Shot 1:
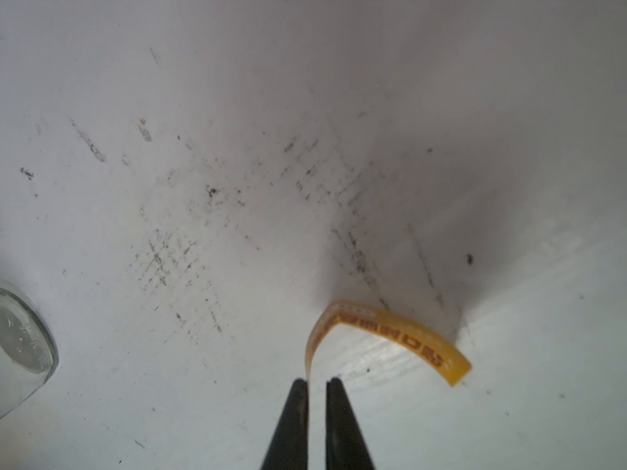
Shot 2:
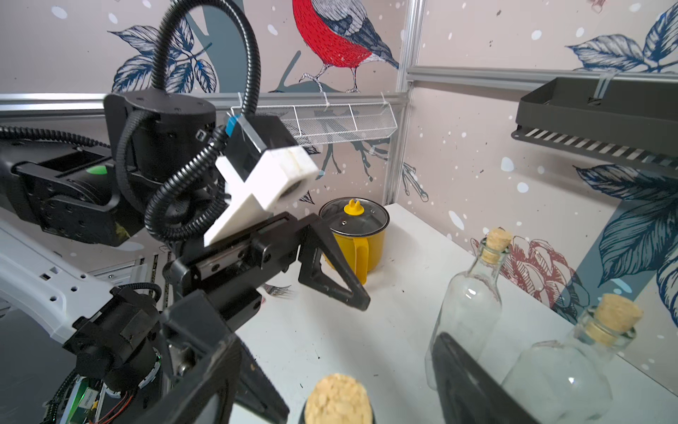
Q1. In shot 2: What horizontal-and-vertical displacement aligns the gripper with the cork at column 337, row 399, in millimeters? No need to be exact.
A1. That's 0 mm left and 3 mm down.

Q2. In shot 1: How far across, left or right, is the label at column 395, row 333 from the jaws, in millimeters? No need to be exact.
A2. Close to 25 mm right.

